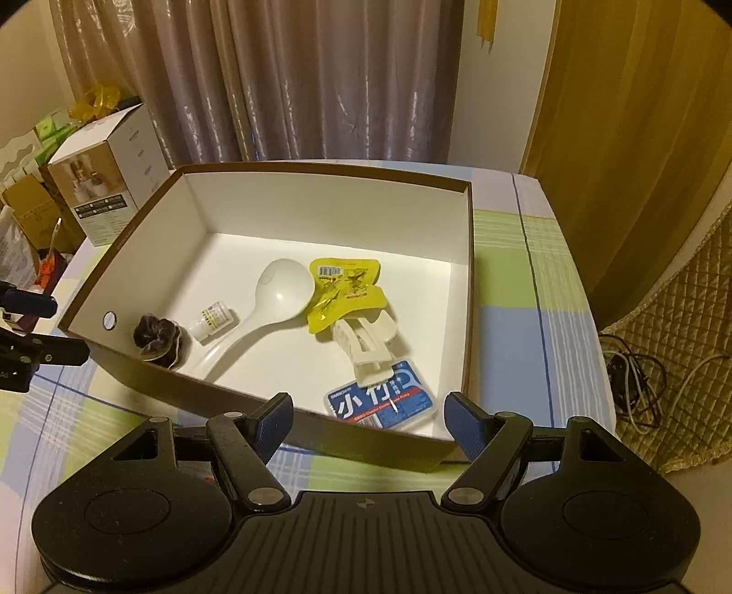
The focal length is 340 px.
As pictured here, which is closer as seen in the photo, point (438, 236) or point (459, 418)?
point (459, 418)

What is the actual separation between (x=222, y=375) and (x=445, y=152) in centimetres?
138.2

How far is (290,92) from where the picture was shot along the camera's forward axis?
1.147m

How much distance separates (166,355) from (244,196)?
205 mm

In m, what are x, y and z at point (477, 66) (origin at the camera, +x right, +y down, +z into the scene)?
(0.311, -0.701, 0.735)

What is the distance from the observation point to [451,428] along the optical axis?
0.402ft

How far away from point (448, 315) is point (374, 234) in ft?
0.412

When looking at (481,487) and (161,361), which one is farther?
(161,361)

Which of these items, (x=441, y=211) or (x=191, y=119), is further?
(x=191, y=119)

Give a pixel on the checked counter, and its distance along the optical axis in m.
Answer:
(512, 292), 0.375 m

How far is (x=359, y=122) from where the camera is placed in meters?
1.285

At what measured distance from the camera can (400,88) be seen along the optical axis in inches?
44.33

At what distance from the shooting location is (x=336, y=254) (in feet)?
1.342

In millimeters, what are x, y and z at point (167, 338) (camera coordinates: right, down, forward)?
(-209, 24, 315)

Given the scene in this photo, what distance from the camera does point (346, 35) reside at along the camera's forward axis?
95.8 centimetres

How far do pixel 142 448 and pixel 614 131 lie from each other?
0.686 m

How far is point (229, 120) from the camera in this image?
4.010 ft

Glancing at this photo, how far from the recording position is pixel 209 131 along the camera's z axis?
1241 mm
